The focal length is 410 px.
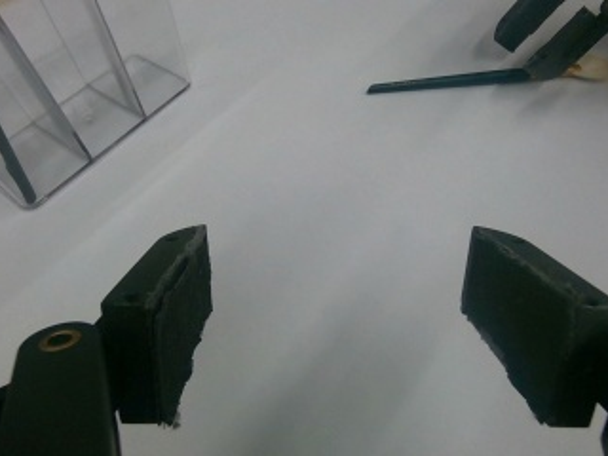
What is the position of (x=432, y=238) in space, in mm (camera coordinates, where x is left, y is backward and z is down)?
(-65, -209, 5)

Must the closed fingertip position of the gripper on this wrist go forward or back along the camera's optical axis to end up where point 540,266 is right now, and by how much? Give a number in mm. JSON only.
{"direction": "back", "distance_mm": 36}

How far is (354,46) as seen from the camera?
0.964 feet

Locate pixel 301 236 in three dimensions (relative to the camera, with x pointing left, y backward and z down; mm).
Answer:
(1, -211, 4)

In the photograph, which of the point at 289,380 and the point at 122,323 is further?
the point at 289,380

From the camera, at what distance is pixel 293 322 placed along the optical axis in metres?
0.19

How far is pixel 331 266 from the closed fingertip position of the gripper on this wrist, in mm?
89

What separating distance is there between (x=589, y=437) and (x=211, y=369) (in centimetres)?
15.4

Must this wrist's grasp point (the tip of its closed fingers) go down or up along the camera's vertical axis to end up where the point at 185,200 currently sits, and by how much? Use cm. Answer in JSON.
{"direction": "up", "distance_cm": 2.2}

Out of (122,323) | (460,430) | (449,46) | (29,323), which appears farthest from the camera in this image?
(449,46)

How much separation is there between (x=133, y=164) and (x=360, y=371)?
167 mm

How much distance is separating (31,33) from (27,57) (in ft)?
0.04

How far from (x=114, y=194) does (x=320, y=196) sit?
4.42 inches

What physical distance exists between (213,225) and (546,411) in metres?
0.17

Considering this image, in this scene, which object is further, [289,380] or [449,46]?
[449,46]

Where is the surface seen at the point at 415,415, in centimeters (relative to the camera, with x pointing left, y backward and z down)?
(-4.5, -16.6, 7.6)

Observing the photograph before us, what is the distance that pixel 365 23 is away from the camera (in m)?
0.31

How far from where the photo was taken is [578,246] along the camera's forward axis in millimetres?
207

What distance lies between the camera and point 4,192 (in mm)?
209

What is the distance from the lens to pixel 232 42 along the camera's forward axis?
29.6cm

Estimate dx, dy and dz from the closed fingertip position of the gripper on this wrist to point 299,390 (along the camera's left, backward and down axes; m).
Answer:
(0.011, -0.058, 0.060)

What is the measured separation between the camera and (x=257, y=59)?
286 millimetres

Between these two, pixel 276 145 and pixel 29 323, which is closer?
pixel 29 323

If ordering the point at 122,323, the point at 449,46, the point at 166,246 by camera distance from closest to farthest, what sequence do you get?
the point at 122,323 < the point at 166,246 < the point at 449,46

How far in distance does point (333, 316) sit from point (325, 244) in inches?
1.49

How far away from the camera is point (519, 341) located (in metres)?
0.08

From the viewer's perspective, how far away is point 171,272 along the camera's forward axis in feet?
0.26
